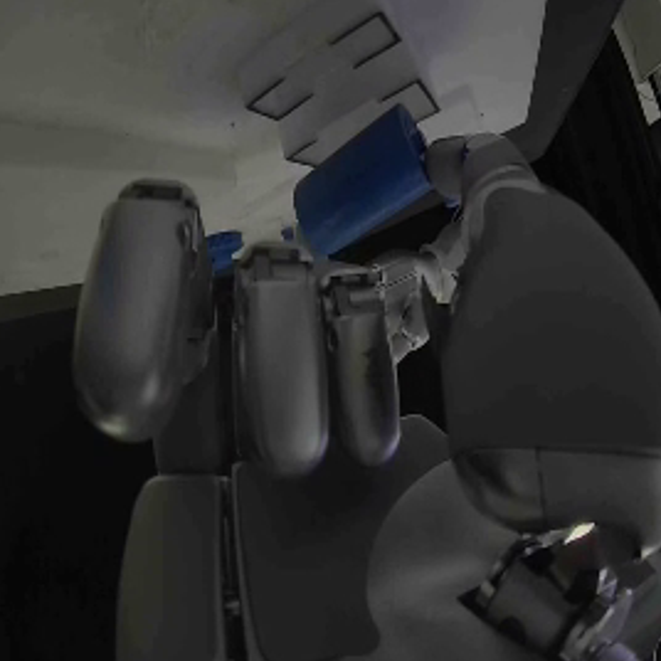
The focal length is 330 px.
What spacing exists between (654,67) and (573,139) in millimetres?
438

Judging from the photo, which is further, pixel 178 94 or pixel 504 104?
pixel 504 104

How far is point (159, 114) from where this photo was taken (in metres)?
0.107

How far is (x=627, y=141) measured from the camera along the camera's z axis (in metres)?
0.847

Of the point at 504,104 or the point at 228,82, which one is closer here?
the point at 228,82

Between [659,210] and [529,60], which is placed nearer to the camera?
[529,60]

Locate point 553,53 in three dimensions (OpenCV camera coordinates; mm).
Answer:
(142, -139, 146)

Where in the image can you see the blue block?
(368, 188)

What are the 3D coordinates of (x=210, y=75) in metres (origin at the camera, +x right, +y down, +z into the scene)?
(-0.045, -0.067, 0.098)

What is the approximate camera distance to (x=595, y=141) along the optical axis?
927mm

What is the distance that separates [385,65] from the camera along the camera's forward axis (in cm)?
9.9

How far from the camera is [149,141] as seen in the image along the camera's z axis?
119 mm

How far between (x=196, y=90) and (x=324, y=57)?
0.160 feet

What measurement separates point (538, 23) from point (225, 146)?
171mm

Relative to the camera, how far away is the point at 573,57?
15.9 cm

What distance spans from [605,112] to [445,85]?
134.5 centimetres

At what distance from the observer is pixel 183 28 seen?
7.5cm

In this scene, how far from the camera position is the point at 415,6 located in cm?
9.1
